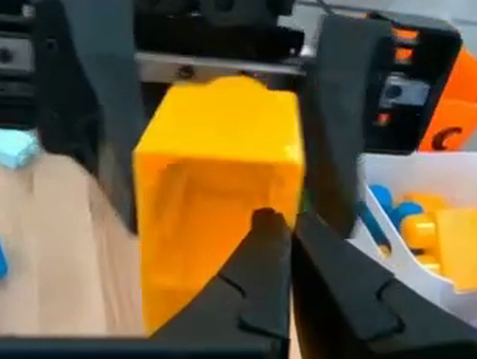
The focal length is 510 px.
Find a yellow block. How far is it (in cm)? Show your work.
Location: (219, 152)
Edges: (138, 208), (300, 198)
Apparent size = √((300 - 138)² + (208 - 198)²) = 162 px
Actual size ≈ 3.4 cm
Depth = focal length · actual size / apparent size = 510 · 3.4 / 162 = 10.7 cm
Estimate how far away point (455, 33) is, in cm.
18.7
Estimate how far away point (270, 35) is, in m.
0.184
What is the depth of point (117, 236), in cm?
41.8
